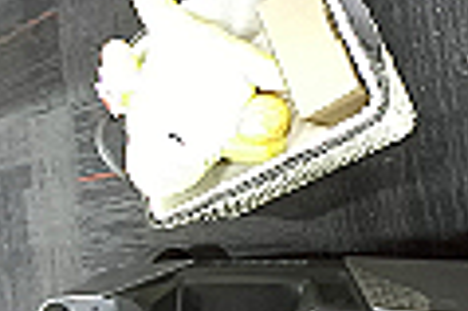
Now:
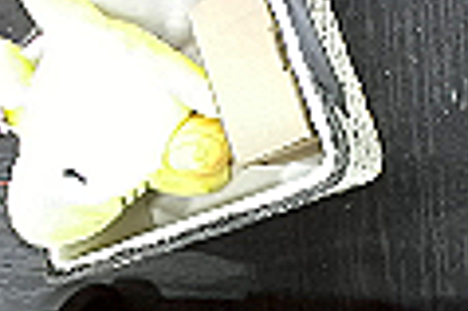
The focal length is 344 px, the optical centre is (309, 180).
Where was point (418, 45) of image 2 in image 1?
[438, 22]
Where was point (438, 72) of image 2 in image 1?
[457, 42]
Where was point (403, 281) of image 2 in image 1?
[440, 219]
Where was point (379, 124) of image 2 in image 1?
[410, 89]
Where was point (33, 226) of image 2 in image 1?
[148, 177]
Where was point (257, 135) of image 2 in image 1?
[317, 93]
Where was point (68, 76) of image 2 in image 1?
[171, 63]
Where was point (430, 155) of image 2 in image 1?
[455, 111]
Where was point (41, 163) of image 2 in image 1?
[152, 130]
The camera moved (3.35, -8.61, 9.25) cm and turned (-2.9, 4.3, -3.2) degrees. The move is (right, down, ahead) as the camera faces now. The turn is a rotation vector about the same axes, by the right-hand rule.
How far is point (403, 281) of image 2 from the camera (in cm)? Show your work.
In image 1: (440, 219)
Lens distortion: small
Corrected for the turn = (440, 219) rotated by (2.9, -4.3, 3.2) degrees = (409, 207)
Shift in y = 207 − 281 = -74 px
Pixels from centre = 207 − 180 = 27 px
Depth = (focal length × move down − pixels from centre × move ahead) / shift = (344 × (-8.61) − 27 × 9.25) / (-74) = (-2961.84 − 249.75) / (-74) = -3211.59 / (-74) = 43.4 cm
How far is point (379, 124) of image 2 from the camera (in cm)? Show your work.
In image 1: (410, 89)
Lens distortion: small
Corrected for the turn = (410, 89) rotated by (2.9, -4.3, 3.2) degrees = (389, 77)
Shift in y = 77 − 124 = -47 px
Pixels from centre = 77 − 180 = -103 px
Depth = (focal length × move down − pixels from centre × move ahead) / shift = (344 × (-8.61) − (-103) × 9.25) / (-47) = (-2961.84 − (-952.75)) / (-47) = -2009.09 / (-47) = 42.7 cm
